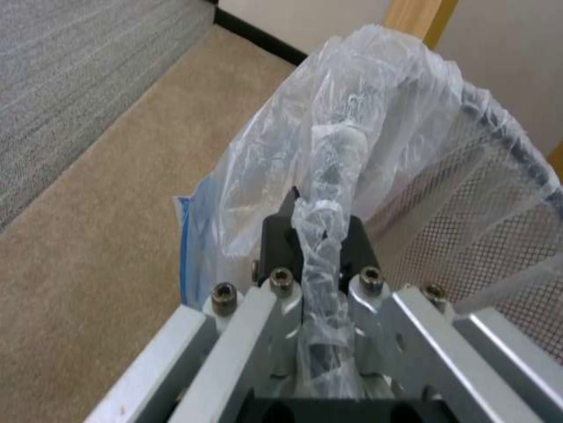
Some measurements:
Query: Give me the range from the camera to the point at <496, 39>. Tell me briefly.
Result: Depth: 99.4 centimetres.
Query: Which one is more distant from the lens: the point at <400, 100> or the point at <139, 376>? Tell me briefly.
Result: Farther: the point at <400, 100>
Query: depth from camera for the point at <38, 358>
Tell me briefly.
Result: 36.0 centimetres, roughly.
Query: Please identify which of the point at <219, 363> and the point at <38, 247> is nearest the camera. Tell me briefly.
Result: The point at <219, 363>, it seems.
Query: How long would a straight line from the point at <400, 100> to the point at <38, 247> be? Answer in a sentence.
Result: They're about 53.4 centimetres apart.
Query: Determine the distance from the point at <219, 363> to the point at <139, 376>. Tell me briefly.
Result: Just about 1.8 centimetres.
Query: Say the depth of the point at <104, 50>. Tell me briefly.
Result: Depth: 79.1 centimetres.
